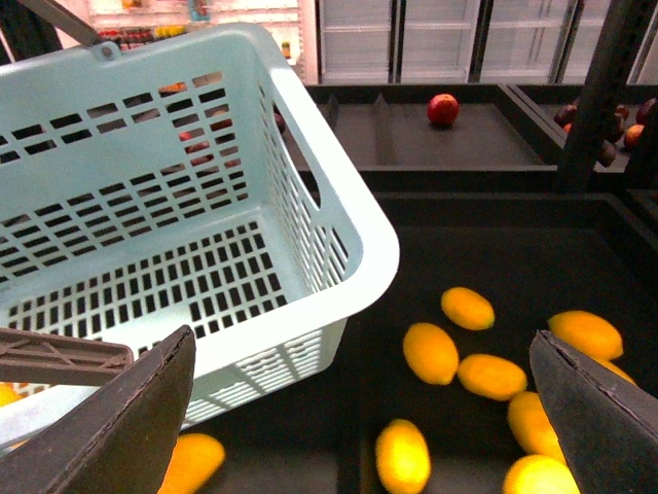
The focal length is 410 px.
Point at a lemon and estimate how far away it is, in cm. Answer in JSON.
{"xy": [401, 447], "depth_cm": 41.3}
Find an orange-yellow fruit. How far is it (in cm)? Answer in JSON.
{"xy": [489, 376], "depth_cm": 49.3}
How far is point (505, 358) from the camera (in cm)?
55.2
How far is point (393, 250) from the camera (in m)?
0.207
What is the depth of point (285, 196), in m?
0.364
